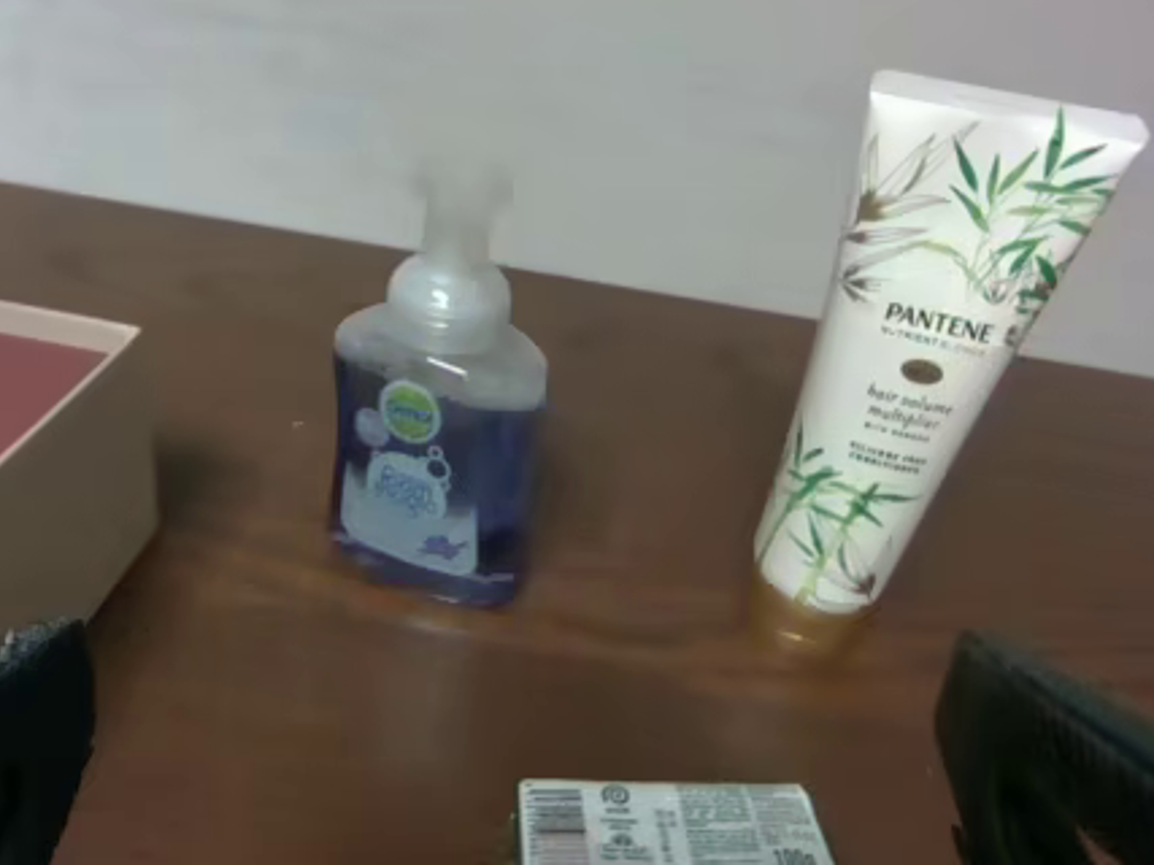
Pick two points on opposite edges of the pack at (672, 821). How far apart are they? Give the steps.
Actual size ≈ 8.5 cm
Edges: (517, 821), (817, 821)
Size in the image = 817 - 517 = 300 px
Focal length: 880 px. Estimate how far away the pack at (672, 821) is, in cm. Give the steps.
Distance from the camera = focal length × actual size / size in the image = 880 × 8.5 / 300 = 24.9 cm
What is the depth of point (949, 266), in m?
0.261
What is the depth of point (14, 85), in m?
0.604
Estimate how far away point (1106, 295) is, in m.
0.573
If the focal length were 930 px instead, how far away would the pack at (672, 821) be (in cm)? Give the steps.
Distance from the camera = focal length × actual size / size in the image = 930 × 8.5 / 300 = 26.4 cm
